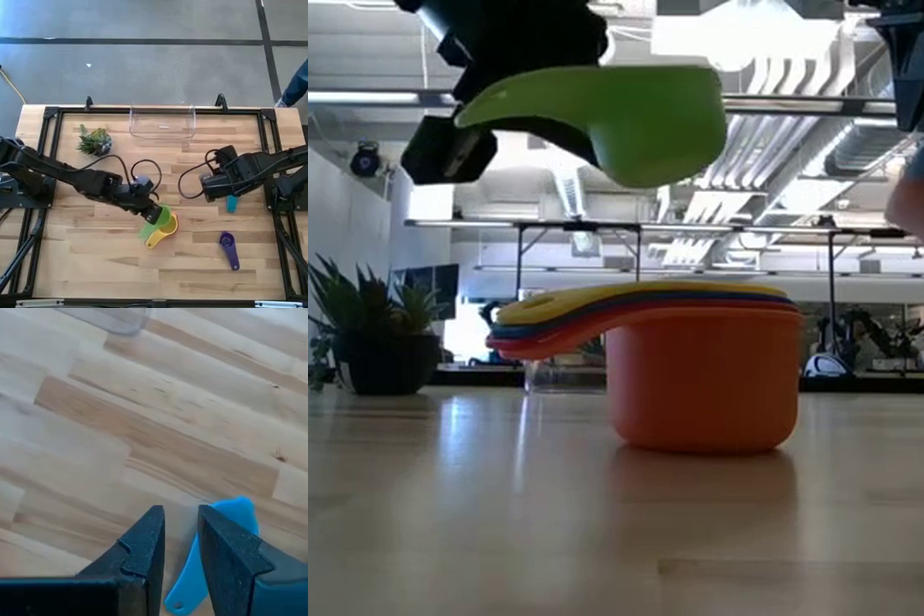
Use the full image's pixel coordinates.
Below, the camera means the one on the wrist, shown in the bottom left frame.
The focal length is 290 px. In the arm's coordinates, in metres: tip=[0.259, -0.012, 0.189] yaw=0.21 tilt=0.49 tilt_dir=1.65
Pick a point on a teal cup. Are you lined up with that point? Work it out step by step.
Teal cup: at (191, 583)
Where the gripper would land: (153, 509)
Error right in the picture ≈ 0.037 m
Error up in the picture ≈ -0.074 m
Picture right, in the arm's axes = (cos(yaw), sin(yaw)) = (cos(0.21), sin(0.21)) = (0.978, 0.208)
Picture up, in the arm's axes = (-sin(yaw), cos(yaw)) = (-0.208, 0.978)
Move = error right × picture right + error up × picture up = 0.037 × (0.978, 0.208) + (-0.074) × (-0.208, 0.978) = (0.052, -0.065) m
Goal = tip + move = (0.259, -0.012) + (0.052, -0.065) = (0.311, -0.077) m
Length of the move = √(0.052² + (-0.065)²) = 0.083 m
Lined up (within 0.02 m)? 0.083 ≥ 0.02, so no
